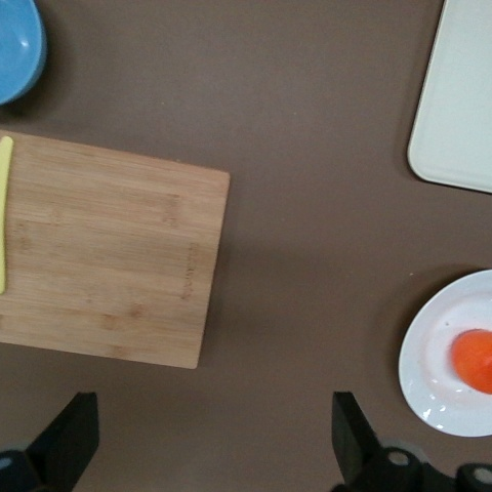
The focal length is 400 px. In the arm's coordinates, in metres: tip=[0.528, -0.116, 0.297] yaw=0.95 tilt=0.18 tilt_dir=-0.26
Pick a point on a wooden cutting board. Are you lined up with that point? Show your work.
Wooden cutting board: pixel (113, 231)
Spot straight below the gripper: (215, 241)
Error right in the picture ≈ -0.111 m
Error up in the picture ≈ 0.016 m
Picture right, in the arm's axes = (cos(yaw), sin(yaw)) = (cos(0.95), sin(0.95)) = (0.582, 0.813)
Picture up, in the arm's axes = (-sin(yaw), cos(yaw)) = (-0.813, 0.582)
Move = error right · picture right + error up · picture up = -0.111 · (0.582, 0.813) + 0.016 · (-0.813, 0.582) = (-0.078, -0.081) m
New position = tip + move = (0.528, -0.116) + (-0.078, -0.081) = (0.450, -0.197) m
Distance to move = √((-0.078)² + (-0.081)²) = 0.112 m
Lined up (within 0.02 m)? 0.112 ≥ 0.02, so no
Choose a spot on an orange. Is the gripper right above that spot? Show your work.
Orange: pixel (487, 363)
Spot straight below the gripper: (215, 241)
Error right in the picture ≈ 0.307 m
Error up in the picture ≈ -0.143 m
Picture right, in the arm's axes = (cos(yaw), sin(yaw)) = (cos(0.95), sin(0.95)) = (0.582, 0.813)
Picture up, in the arm's axes = (-sin(yaw), cos(yaw)) = (-0.813, 0.582)
Move = error right · picture right + error up · picture up = 0.307 · (0.582, 0.813) + (-0.143) · (-0.813, 0.582) = (0.295, 0.166) m
New position = tip + move = (0.528, -0.116) + (0.295, 0.166) = (0.823, 0.050) m
Distance to move = √(0.295² + 0.166²) = 0.338 m
Lined up (within 0.02 m)? 0.338 ≥ 0.02, so no
